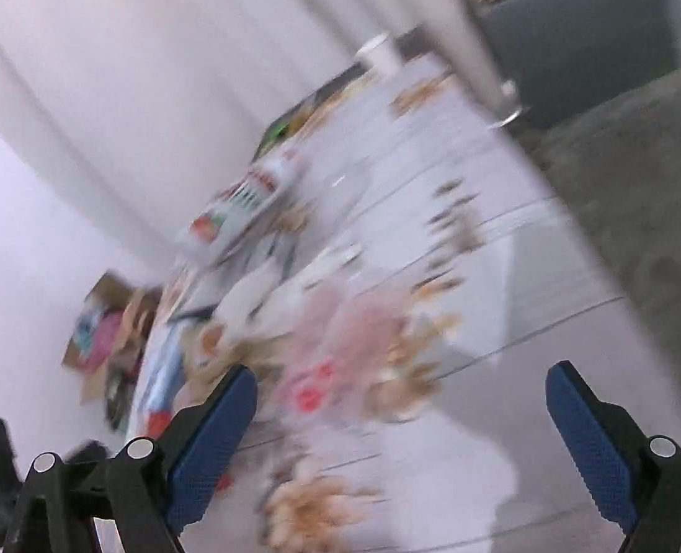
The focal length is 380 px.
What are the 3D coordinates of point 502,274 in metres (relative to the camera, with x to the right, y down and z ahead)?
(0.102, -0.001, 0.226)

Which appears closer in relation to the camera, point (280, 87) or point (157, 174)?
point (280, 87)

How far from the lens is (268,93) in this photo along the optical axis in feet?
3.327

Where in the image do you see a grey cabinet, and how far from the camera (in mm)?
[579,21], 632 mm

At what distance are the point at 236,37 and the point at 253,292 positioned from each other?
0.885m

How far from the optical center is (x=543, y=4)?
62.9 centimetres

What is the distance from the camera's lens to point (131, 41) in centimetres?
86.5

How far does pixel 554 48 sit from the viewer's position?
2.316ft

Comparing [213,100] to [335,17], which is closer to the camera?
[335,17]

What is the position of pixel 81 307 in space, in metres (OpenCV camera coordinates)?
(-1.133, 0.140, 1.366)

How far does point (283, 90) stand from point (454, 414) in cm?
104.9

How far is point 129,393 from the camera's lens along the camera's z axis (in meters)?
1.285

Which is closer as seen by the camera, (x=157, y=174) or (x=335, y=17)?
(x=335, y=17)

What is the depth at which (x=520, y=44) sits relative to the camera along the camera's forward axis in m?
0.722

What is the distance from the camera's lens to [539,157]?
886mm

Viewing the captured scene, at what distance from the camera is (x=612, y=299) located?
0.168 metres

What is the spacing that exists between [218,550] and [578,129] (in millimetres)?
1150

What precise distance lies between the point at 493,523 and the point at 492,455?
37mm
